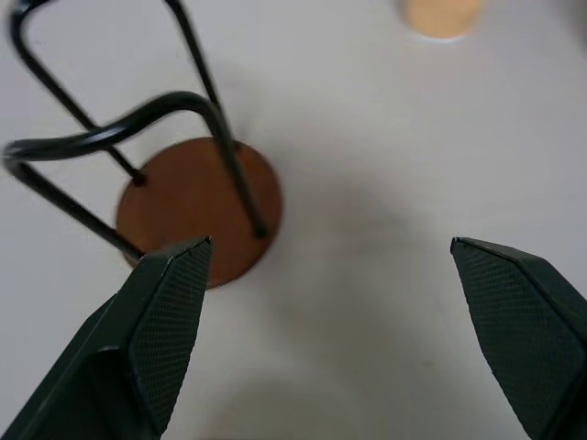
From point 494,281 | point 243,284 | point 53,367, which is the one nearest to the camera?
point 53,367

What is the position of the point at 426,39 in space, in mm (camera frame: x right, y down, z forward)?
(104, -142, 279)

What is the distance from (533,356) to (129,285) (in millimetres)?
79

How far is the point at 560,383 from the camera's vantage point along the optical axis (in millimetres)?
62

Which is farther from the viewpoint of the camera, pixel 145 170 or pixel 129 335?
pixel 145 170

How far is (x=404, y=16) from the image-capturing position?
11.43 inches

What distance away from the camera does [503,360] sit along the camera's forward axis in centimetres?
7.8

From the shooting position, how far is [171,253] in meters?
0.081

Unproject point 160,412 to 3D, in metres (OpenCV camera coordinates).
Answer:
(-0.025, 0.036, 0.068)

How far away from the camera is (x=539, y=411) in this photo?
2.63 inches

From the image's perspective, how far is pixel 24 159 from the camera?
9.8cm

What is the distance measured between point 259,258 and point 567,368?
16.8cm

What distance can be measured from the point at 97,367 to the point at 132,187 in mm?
204

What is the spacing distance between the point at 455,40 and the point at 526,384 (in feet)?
0.915

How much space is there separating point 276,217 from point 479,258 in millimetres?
148

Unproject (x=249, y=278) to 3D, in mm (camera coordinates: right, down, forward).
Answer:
(-25, 32, 209)

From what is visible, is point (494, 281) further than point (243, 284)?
No

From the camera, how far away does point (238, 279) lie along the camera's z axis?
0.687 ft

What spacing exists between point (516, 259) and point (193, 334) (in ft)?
0.247

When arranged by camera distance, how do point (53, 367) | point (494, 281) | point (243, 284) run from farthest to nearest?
point (243, 284)
point (494, 281)
point (53, 367)

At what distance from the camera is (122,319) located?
0.204 feet

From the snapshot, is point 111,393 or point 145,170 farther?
point 145,170

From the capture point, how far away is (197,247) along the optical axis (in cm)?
9.2
